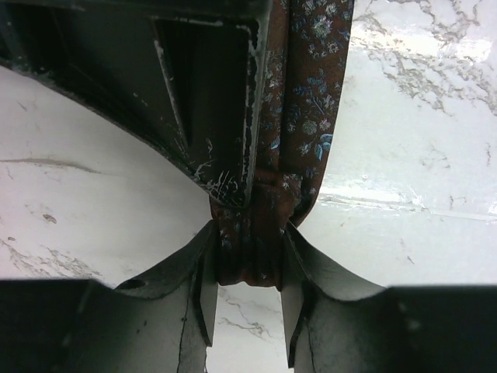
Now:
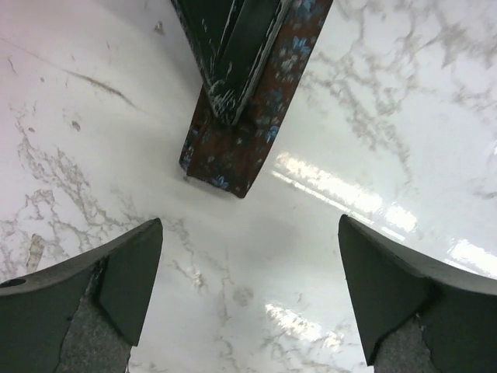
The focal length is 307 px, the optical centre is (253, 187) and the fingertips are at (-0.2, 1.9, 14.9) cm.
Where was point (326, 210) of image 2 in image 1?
[384, 215]
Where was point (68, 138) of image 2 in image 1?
[51, 234]
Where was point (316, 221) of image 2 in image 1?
[371, 230]
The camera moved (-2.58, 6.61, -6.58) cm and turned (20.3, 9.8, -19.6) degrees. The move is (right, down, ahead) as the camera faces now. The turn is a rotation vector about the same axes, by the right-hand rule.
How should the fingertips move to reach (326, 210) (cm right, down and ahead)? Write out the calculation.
Match in image 1: (384, 215)
Lens distortion: small
Without the rotation = (384, 215) rotated by (-20.3, -9.8, 19.6) degrees = (301, 365)
Parallax in y = 365 - 210 = 155 px
Pixels from centre = 365 - 187 = 178 px
Depth = (focal length · move down - pixels from centre · move ahead) / parallax = (307 · 6.61 - 178 · (-6.58)) / 155 = (2029.27 - (-1171.24)) / 155 = 3200.51 / 155 = 20.6 cm
Right of the camera = (x - centre x) · depth / focal length = (326 - 253) · 20.6 / 307 = 4.9 cm
Down from the camera = (y - centre y) · depth / focal length = (210 - 187) · 20.6 / 307 = 1.5 cm
From the fingertips = (right, down, depth) - fingertips = (4.9, 1.5, 20.6) - (-0.2, 1.9, 14.9) = (5.1, -0.4, 5.7) cm
Between the fingers? no
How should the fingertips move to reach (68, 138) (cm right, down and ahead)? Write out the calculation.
Match in image 1: (51, 234)
Lens distortion: small
Without the rotation = (51, 234) rotated by (-20.3, -9.8, 19.6) degrees = (-85, 268)
Parallax in x = -85 - 68 = -153 px
Pixels from centre = -85 - 253 = -338 px
Depth = (focal length · move right - pixels from centre · move ahead) / parallax = (307 · (-2.58) - (-338) · (-6.58)) / (-153) = (-792.06 - 2224.04) / (-153) = -3016.1 / (-153) = 19.7 cm
Right of the camera = (x - centre x) · depth / focal length = (68 - 253) · 19.7 / 307 = -11.9 cm
Down from the camera = (y - centre y) · depth / focal length = (138 - 187) · 19.7 / 307 = -3.1 cm
From the fingertips = (right, down, depth) - fingertips = (-11.9, -3.1, 19.7) - (-0.2, 1.9, 14.9) = (-11.7, -5.0, 4.8) cm
Between the fingers? no
